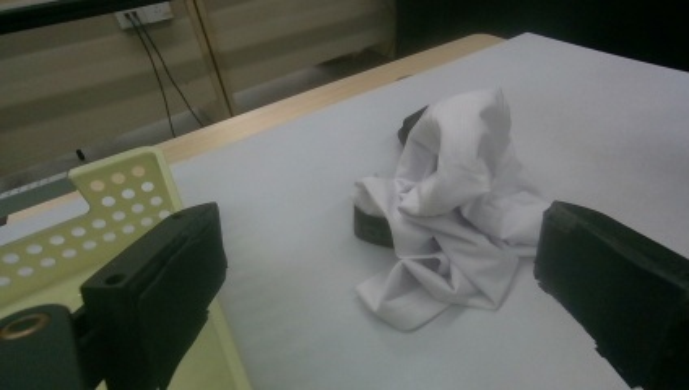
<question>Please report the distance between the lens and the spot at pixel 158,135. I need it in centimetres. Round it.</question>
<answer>144 centimetres</answer>
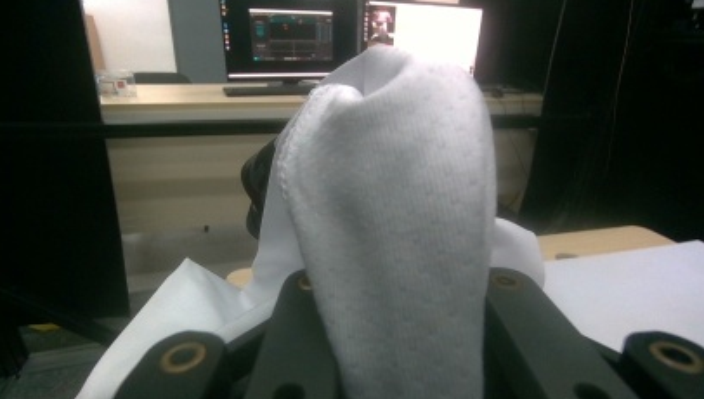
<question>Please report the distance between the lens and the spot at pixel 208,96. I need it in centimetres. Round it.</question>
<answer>144 centimetres</answer>
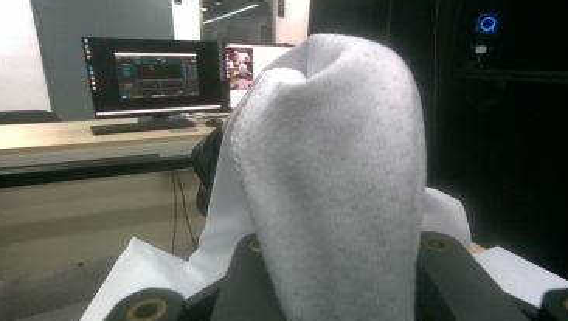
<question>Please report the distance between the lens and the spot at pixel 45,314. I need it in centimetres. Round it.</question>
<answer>138 centimetres</answer>
